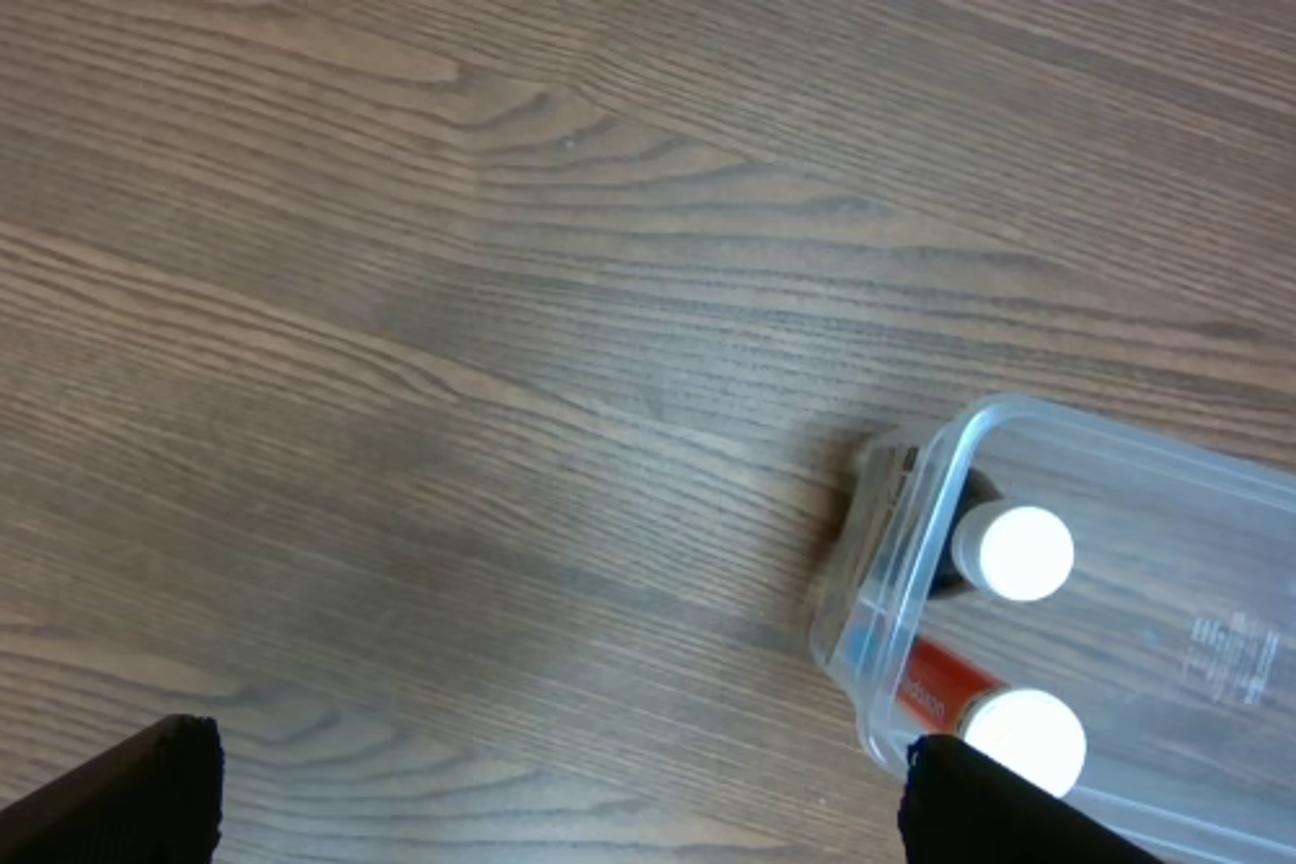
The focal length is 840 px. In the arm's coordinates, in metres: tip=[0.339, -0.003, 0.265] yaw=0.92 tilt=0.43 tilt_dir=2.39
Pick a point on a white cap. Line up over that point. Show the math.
White cap: at (1012, 541)
Spot straight below the gripper: (527, 527)
Gap right in the picture ≈ 0.147 m
Gap up in the picture ≈ 0.008 m
Picture right, in the arm's axes = (cos(yaw), sin(yaw)) = (cos(0.92), sin(0.92)) = (0.606, 0.796)
Picture up, in the arm's axes = (-sin(yaw), cos(yaw)) = (-0.796, 0.606)
Move = gap right · picture right + gap up · picture up = 0.147 · (0.606, 0.796) + 0.008 · (-0.796, 0.606) = (0.083, 0.122) m
Goal = tip + move = (0.339, -0.003) + (0.083, 0.122) = (0.422, 0.119) m
Length of the move = √(0.083² + 0.122²) = 0.148 m
Lined up before the move (within 0.02 m)? 0.148 ≥ 0.02, so no
